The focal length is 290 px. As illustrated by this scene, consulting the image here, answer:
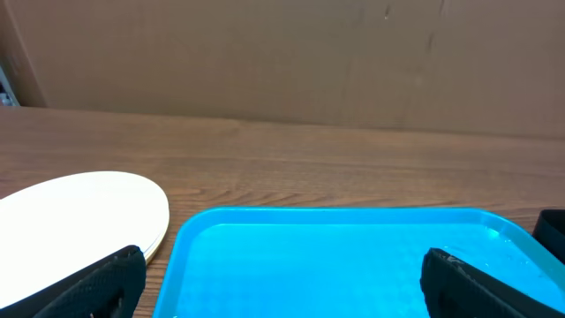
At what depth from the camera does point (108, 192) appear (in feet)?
1.162

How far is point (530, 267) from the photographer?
1.040 feet

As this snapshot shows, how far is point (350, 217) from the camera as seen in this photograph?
35.4 centimetres

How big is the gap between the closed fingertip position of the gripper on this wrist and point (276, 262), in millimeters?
212

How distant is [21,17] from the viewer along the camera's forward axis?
51.8cm

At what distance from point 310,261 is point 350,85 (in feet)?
1.316

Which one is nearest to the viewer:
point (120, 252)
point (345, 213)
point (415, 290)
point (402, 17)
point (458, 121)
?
point (120, 252)

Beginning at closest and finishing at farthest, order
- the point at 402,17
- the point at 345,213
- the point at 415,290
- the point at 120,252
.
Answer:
1. the point at 120,252
2. the point at 415,290
3. the point at 345,213
4. the point at 402,17

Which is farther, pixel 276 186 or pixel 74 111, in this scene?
pixel 74 111

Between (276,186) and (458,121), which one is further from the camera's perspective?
(458,121)

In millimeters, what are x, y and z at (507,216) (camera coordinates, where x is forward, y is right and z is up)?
(396, 311, -80)

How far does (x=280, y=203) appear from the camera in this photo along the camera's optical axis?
0.383m

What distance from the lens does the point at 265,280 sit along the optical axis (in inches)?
10.84

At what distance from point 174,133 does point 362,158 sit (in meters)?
0.347

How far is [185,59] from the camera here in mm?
556

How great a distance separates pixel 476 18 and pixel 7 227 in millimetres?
755

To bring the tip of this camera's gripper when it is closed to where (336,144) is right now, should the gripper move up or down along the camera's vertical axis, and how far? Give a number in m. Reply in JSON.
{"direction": "up", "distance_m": 0.063}

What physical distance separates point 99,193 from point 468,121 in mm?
717

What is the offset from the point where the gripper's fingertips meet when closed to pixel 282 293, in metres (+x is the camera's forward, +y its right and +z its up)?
(0.170, 0.000, -0.090)

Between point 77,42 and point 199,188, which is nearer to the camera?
point 199,188

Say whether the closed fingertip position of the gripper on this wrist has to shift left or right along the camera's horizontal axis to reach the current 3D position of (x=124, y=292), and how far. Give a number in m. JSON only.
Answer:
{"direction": "left", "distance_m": 0.046}

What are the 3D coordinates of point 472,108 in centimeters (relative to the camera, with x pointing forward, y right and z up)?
(62.3, 41.2, 11.3)

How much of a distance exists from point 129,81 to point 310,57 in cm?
37.0

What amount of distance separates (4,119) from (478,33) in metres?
0.902

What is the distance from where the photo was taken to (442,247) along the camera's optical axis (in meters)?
0.332

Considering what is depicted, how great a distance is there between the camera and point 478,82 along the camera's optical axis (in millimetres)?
590

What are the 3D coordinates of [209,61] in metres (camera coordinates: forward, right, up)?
(0.557, -0.146, 0.192)
